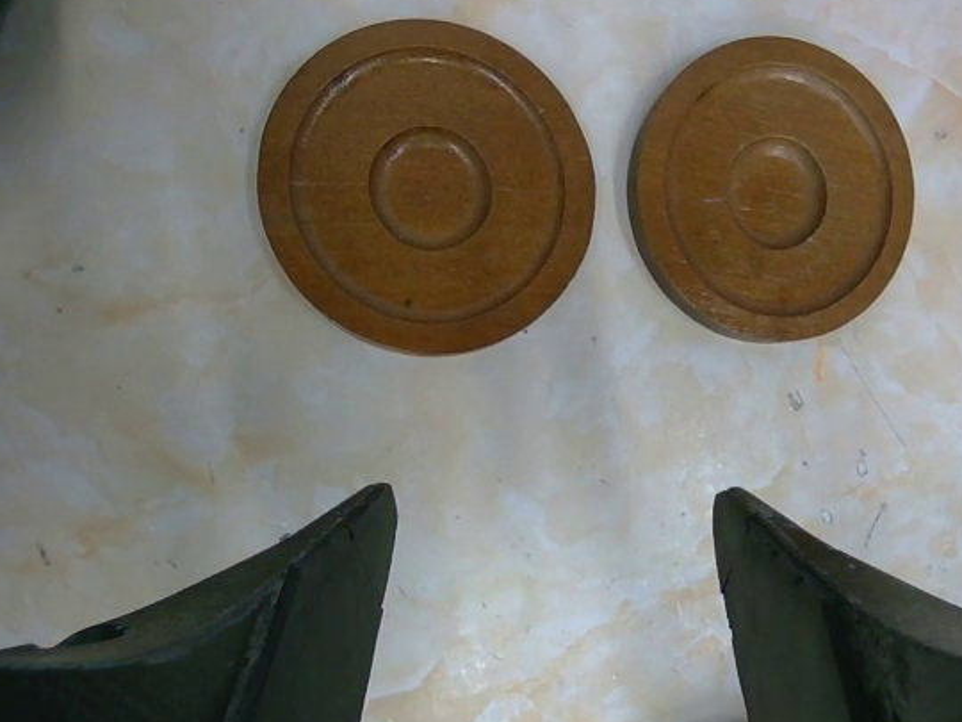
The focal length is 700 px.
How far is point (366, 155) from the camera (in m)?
0.226
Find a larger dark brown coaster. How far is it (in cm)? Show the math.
Position in the image: (424, 182)
Edges: (259, 187), (594, 187)
Size in pixels = 594 − 259 = 335 px
True size ≈ 10.9 cm
Depth = focal length × true size / size in pixels = 700 × 10.9 / 335 = 22.8 cm
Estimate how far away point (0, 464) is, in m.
0.215
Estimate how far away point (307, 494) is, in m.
0.233
